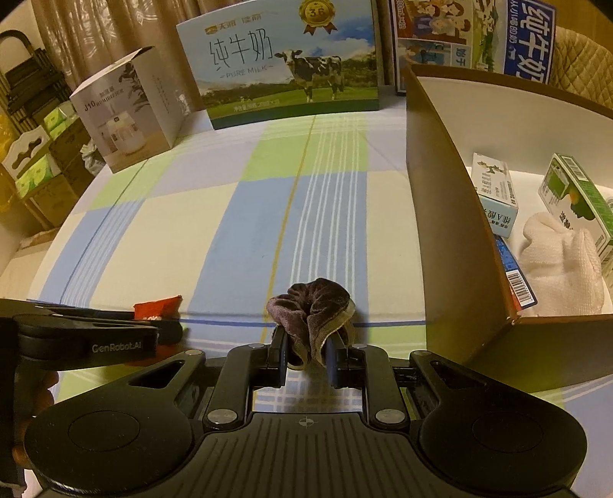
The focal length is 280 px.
Relative to the camera, pixel (98, 76) sits at a depth of twenty-nine centimetres.
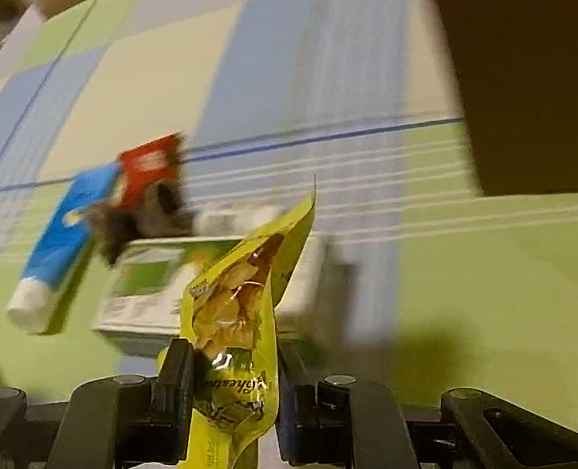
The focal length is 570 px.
Relative to the camera, pixel (119, 121) sits at a depth of forty-three centimetres.
